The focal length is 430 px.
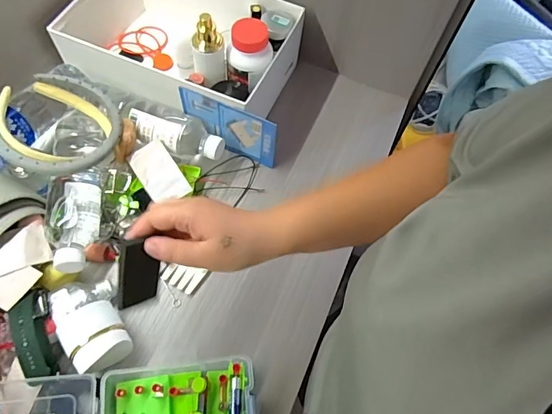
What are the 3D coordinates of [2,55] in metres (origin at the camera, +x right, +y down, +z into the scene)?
(-0.358, -0.198, 0.562)

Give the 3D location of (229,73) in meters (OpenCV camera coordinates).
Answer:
(-0.066, -0.192, 0.617)

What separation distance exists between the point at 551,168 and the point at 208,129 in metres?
0.473

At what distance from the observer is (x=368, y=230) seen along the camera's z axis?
0.399 m

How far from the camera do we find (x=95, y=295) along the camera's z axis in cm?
50.4

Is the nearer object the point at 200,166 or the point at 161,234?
the point at 161,234

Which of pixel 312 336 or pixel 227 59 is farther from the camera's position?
pixel 227 59

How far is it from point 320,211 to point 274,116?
1.368 feet

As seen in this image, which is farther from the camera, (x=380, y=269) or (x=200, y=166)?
(x=200, y=166)

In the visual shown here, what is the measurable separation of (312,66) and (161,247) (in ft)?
1.560

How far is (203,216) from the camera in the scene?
1.248ft

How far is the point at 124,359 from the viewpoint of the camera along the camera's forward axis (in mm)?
487

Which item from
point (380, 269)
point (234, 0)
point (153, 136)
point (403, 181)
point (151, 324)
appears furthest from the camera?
point (234, 0)

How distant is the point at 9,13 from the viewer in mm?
551

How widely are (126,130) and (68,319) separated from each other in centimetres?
24.2

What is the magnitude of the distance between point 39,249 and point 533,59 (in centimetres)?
84.3

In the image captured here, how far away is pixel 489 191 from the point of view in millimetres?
238

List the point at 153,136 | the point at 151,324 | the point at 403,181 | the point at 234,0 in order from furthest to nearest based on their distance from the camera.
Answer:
the point at 234,0 > the point at 153,136 > the point at 151,324 > the point at 403,181

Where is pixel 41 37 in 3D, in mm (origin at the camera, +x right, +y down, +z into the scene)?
(-324, -235, 593)

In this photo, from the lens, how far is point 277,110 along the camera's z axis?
763 mm

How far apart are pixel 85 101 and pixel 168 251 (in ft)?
1.058

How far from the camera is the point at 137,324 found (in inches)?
19.94

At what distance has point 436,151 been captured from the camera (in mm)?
388
